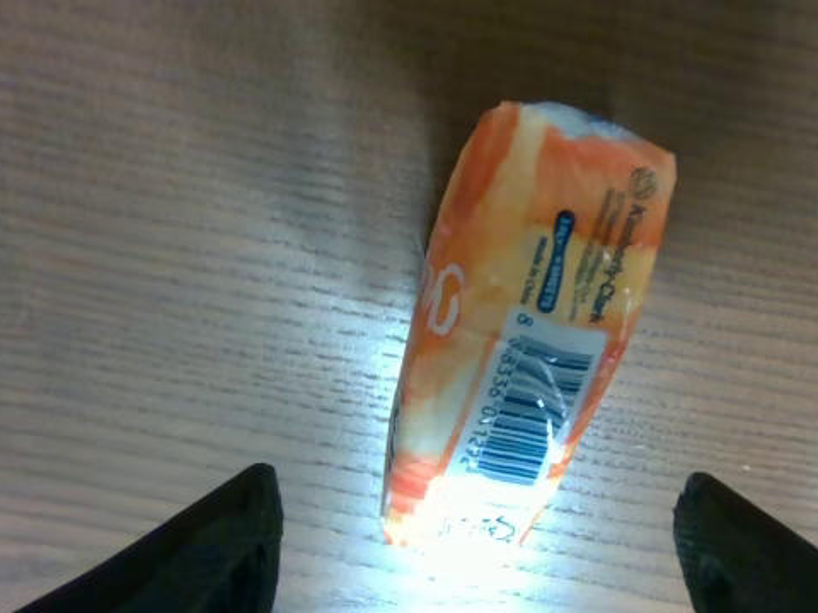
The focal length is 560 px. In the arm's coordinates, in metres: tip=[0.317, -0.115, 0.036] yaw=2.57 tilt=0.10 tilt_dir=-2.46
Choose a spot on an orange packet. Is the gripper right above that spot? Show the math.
Orange packet: at (522, 324)
Going straight down, the gripper lands at: (477, 502)
Offset right in the picture ≈ 0.006 m
Offset up in the picture ≈ 0.036 m
Picture right, in the arm's axes = (cos(yaw), sin(yaw)) = (cos(2.57), sin(2.57)) = (-0.841, 0.541)
Picture up, in the arm's axes = (-sin(yaw), cos(yaw)) = (-0.541, -0.841)
Move = offset right × picture right + offset up × picture up = 0.006 × (-0.841, 0.541) + 0.036 × (-0.541, -0.841) = (-0.025, -0.027) m
Target = tip + move = (0.317, -0.115) + (-0.025, -0.027) = (0.292, -0.142) m
Length of the move = √((-0.025)² + (-0.027)²) = 0.037 m
Lined up (within 0.02 m)? 0.037 ≥ 0.02, so no
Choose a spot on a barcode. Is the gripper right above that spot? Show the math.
Barcode: at (530, 409)
Going straight down, the gripper lands at: (477, 502)
Offset right in the picture ≈ 0.008 m
Offset up in the picture ≈ 0.022 m
Picture right, in the arm's axes = (cos(yaw), sin(yaw)) = (cos(2.57), sin(2.57)) = (-0.841, 0.541)
Picture up, in the arm's axes = (-sin(yaw), cos(yaw)) = (-0.541, -0.841)
Move = offset right × picture right + offset up × picture up = 0.008 × (-0.841, 0.541) + 0.022 × (-0.541, -0.841) = (-0.019, -0.014) m
Target = tip + move = (0.317, -0.115) + (-0.019, -0.014) = (0.298, -0.129) m
Length of the move = √((-0.019)² + (-0.014)²) = 0.024 m
Lined up (within 0.02 m)? 0.024 ≥ 0.02, so no
